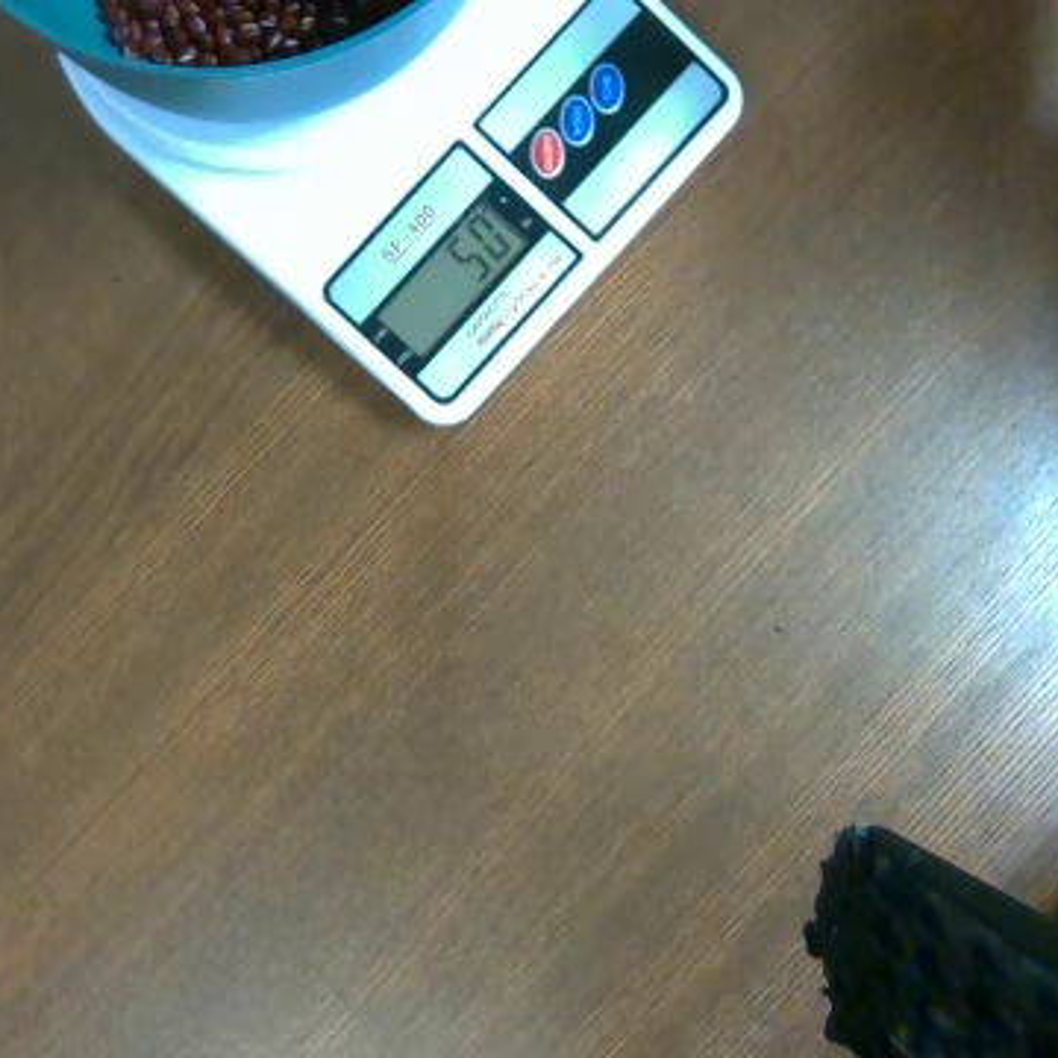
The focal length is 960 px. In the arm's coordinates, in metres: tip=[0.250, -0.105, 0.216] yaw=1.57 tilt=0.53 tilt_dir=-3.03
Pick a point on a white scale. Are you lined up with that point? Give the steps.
White scale: pixel (433, 207)
Going straight down, the gripper lands at: (434, 683)
Error right in the picture ~ 0.000 m
Error up in the picture ~ 0.154 m
Picture right, in the arm's axes = (cos(yaw), sin(yaw)) = (cos(1.57), sin(1.57)) = (0.001, 1.000)
Picture up, in the arm's axes = (-sin(yaw), cos(yaw)) = (-1.000, 0.001)
Move = error right * picture right + error up * picture up = 0.000 * (0.001, 1.000) + 0.154 * (-1.000, 0.001) = (-0.154, 0.000) m
Goal = tip + move = (0.250, -0.105) + (-0.154, 0.000) = (0.096, -0.105) m
Length of the move = sqrt((-0.154)**2 + 0.000**2) = 0.154 m
Lined up (within 0.02 m)? 0.154 >= 0.02, so no
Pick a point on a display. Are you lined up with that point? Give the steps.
Display: pixel (480, 251)
Going straight down, the gripper lands at: (434, 683)
Error right in the picture ~ 0.015 m
Error up in the picture ~ 0.140 m
Picture right, in the arm's axes = (cos(yaw), sin(yaw)) = (cos(1.57), sin(1.57)) = (0.001, 1.000)
Picture up, in the arm's axes = (-sin(yaw), cos(yaw)) = (-1.000, 0.001)
Move = error right * picture right + error up * picture up = 0.015 * (0.001, 1.000) + 0.140 * (-1.000, 0.001) = (-0.140, 0.015) m
Goal = tip + move = (0.250, -0.105) + (-0.140, 0.015) = (0.110, -0.090) m
Length of the move = sqrt((-0.140)**2 + 0.015**2) = 0.141 m
Lined up (within 0.02 m)? 0.141 >= 0.02, so no
